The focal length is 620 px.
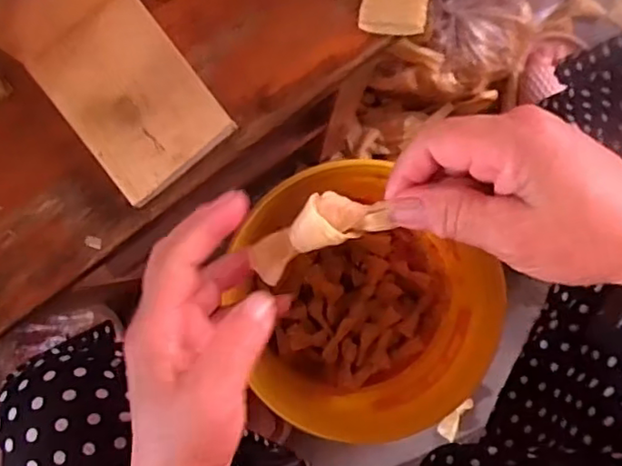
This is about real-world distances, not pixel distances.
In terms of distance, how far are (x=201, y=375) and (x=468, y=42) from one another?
0.58 m

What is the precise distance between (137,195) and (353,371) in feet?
1.40

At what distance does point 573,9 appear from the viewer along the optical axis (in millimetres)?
802

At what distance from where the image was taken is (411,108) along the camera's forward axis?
79.6 centimetres

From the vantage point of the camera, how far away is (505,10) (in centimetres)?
77.2

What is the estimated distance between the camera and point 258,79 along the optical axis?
1.257 ft

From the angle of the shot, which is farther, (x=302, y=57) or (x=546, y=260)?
(x=302, y=57)

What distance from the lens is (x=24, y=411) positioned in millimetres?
348

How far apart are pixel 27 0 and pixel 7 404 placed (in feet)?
0.76

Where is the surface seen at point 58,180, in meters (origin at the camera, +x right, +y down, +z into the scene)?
(-0.158, -0.032, 0.383)

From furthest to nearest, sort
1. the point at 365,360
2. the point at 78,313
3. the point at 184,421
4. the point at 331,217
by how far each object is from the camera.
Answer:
the point at 365,360, the point at 78,313, the point at 331,217, the point at 184,421

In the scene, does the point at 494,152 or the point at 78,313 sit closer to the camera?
the point at 494,152

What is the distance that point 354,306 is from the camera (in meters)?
0.73

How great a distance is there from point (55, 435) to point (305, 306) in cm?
39.7

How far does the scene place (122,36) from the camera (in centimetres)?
36.9

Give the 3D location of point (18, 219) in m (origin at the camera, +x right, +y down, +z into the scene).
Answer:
(-0.184, -0.008, 0.381)

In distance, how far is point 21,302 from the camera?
1.242 feet

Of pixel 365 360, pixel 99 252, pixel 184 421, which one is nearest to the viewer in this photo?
pixel 184 421

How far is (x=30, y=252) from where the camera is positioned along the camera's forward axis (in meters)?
0.38

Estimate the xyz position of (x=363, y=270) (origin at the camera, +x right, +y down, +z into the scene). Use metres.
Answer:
(0.061, 0.046, 0.742)

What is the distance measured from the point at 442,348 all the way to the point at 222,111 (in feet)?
1.36

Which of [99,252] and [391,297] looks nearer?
[99,252]

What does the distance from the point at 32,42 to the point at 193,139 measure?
10.5cm
